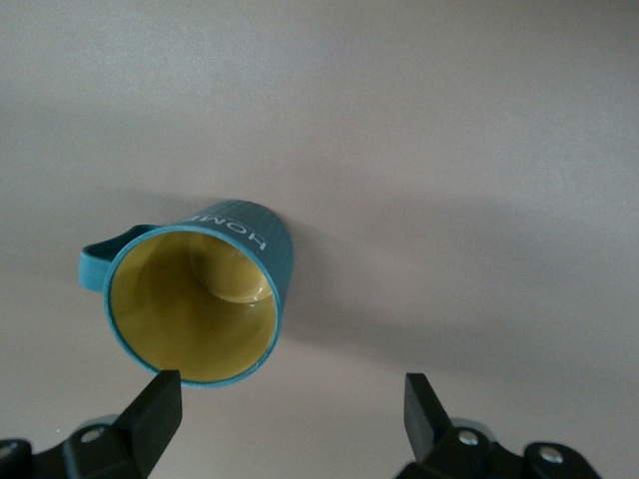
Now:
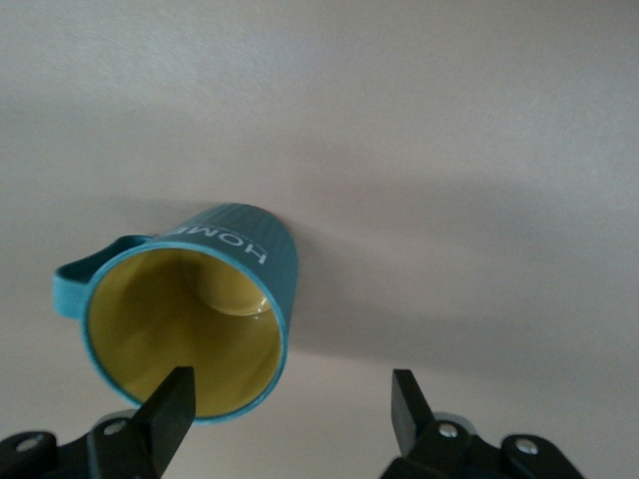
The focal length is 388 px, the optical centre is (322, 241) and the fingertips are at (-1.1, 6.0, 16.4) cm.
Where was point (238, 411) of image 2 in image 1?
[235, 378]
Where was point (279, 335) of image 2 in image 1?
[273, 316]
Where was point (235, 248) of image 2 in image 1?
[239, 235]
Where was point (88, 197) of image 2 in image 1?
[107, 189]
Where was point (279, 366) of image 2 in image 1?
[272, 342]
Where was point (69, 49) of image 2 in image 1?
[99, 57]
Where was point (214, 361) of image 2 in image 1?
[213, 339]
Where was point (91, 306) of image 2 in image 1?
[113, 281]
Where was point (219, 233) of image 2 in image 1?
[226, 221]
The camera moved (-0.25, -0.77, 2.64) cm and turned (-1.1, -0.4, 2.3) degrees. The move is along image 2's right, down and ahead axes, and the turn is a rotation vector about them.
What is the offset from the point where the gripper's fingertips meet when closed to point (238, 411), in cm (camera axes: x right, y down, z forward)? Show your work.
Match in image 1: (235, 378)
Lens distortion: small
Corrected for the turn = (235, 378) rotated by (1.1, 0.4, -2.3) degrees = (244, 373)
Parallax in y = 373 − 411 = -38 px
Pixels from centre = 373 − 241 = 132 px
Depth = (focal length × move down − pixels from centre × move ahead) / parallax = (388 × (-0.77) − 132 × 2.64) / (-38) = (-298.76 − 348.48) / (-38) = -647.24 / (-38) = 17.0 cm
Right of the camera = (x − centre x) × depth / focal length = (238 − 322) × 17.0 / 388 = -3.7 cm
Down from the camera = (y − centre y) × depth / focal length = (411 − 241) × 17.0 / 388 = 7.4 cm
From the fingertips = (right, down, depth) − fingertips = (-3.7, 7.4, 17.0) − (-1.1, 6.0, 16.4) = (-2.6, 1.4, 0.6) cm
Would closing now pinch that exact spot? maybe
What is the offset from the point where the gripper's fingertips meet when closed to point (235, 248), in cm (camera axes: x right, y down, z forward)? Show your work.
Match in image 1: (239, 235)
Lens distortion: small
Corrected for the turn = (239, 235) rotated by (1.1, 0.4, -2.3) degrees = (241, 231)
Parallax in y = 231 − 248 = -17 px
Pixels from centre = 231 − 241 = -10 px
Depth = (focal length × move down − pixels from centre × move ahead) / parallax = (388 × (-0.77) − (-10) × 2.64) / (-17) = (-298.76 − (-26.4)) / (-17) = -272.36 / (-17) = 16.0 cm
Right of the camera = (x − centre x) × depth / focal length = (235 − 322) × 16.0 / 388 = -3.6 cm
Down from the camera = (y − centre y) × depth / focal length = (248 − 241) × 16.0 / 388 = 0.3 cm
From the fingertips = (right, down, depth) − fingertips = (-3.6, 0.3, 16.0) − (-1.1, 6.0, 16.4) = (-2.5, -5.7, -0.4) cm
Would closing now pinch that exact spot? no
